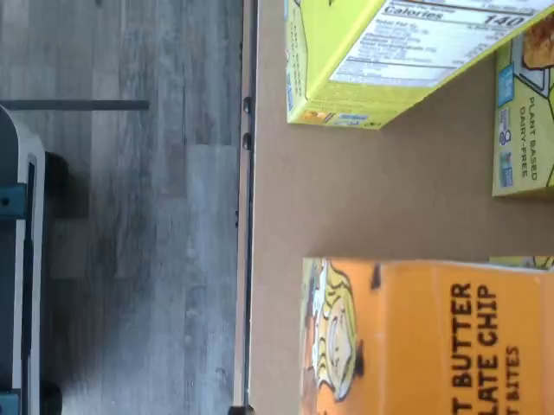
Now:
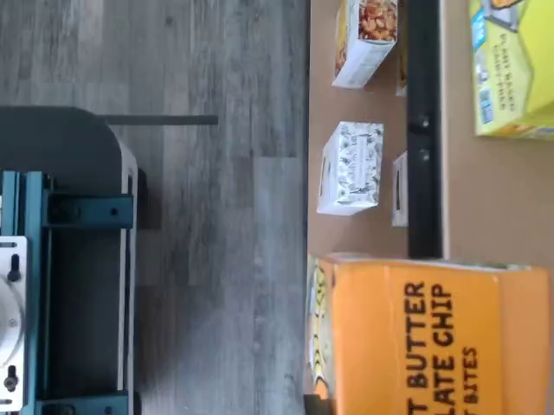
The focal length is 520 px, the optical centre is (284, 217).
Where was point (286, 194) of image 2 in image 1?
[221, 184]
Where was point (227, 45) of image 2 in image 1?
[159, 27]
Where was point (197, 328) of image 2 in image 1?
[126, 321]
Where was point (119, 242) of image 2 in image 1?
[14, 234]
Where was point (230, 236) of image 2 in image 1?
[161, 226]
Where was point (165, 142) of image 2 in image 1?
[93, 127]
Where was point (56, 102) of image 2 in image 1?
out of view
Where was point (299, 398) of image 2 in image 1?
[231, 392]
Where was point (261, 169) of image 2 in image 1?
[195, 156]
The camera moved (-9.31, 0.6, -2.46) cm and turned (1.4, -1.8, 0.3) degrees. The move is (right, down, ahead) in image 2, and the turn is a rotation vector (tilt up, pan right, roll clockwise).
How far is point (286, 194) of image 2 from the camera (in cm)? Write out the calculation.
Same point in image 1: (221, 184)
Lens distortion: small
Without the rotation = (221, 184) rotated by (-1.4, 1.8, -0.3) degrees = (237, 197)
Shift in x = 237 - 286 = -49 px
Pixels from centre = 237 - 284 = -47 px
Depth = (focal length * move right - pixels from centre * move ahead) / shift = (520 * (-9.31) - (-47) * (-2.46)) / (-49) = (-4841.2 - 115.62) / (-49) = -4956.82 / (-49) = 101.2 cm
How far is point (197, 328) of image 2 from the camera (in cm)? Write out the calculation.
Same point in image 1: (126, 321)
Lens distortion: small
Without the rotation = (126, 321) rotated by (-1.4, 1.8, -0.3) degrees = (143, 334)
Shift in x = 143 - 197 = -54 px
Pixels from centre = 143 - 284 = -141 px
Depth = (focal length * move right - pixels from centre * move ahead) / shift = (520 * (-9.31) - (-141) * (-2.46)) / (-54) = (-4841.2 - 346.86) / (-54) = -5188.06 / (-54) = 96.1 cm
